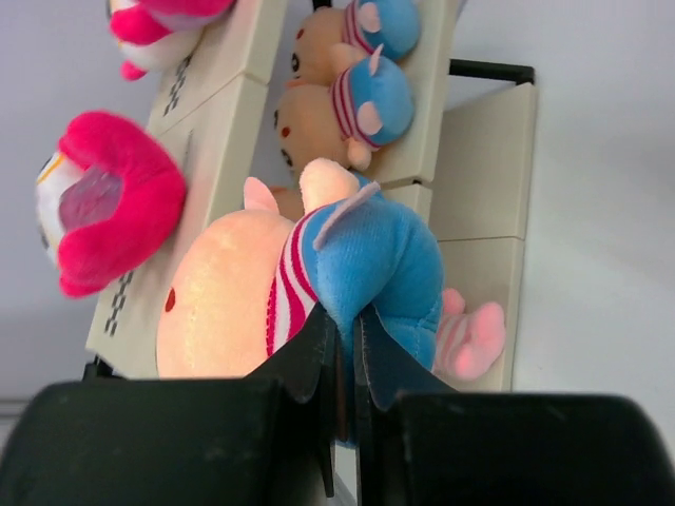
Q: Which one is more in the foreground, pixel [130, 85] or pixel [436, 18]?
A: pixel [436, 18]
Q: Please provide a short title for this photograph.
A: Gripper Among Plush Toys
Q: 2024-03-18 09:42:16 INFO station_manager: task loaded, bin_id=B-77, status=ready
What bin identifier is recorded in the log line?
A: The recorded bin identifier is B-77.
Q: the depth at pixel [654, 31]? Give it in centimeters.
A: 49.5 cm
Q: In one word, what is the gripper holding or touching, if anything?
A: Doll
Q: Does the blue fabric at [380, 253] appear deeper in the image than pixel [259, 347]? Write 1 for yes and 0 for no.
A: 0
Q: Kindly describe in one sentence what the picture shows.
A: A dark two-jawed gripper grasps a plush doll dressed in blue with red and white stripes, while similar dolls and bright pink plush toys rest on cream-coloured shelves nearby.
